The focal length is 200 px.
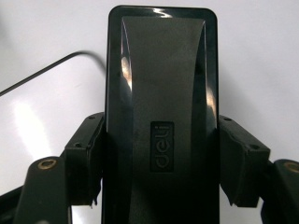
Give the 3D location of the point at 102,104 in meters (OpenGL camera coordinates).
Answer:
(-0.037, 0.006, -0.158)

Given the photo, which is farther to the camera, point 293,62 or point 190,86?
point 293,62

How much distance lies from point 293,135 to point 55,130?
0.180m

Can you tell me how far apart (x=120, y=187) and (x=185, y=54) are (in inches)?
2.19

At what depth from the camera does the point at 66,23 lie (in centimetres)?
18.1

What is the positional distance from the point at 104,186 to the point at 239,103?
12.9 cm

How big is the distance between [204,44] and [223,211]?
11.7 cm

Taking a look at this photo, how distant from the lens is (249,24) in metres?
0.183

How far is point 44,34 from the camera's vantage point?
177mm

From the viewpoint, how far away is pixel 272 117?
161 millimetres

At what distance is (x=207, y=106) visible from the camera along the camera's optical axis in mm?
79

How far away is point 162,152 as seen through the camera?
0.248 ft

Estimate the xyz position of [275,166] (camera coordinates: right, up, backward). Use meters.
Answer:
(0.036, -0.016, -0.060)

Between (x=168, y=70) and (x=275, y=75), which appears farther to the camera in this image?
(x=275, y=75)

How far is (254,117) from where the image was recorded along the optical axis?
16.1 centimetres

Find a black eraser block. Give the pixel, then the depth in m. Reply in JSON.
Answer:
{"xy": [162, 107], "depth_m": 0.077}

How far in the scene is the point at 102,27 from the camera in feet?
0.591
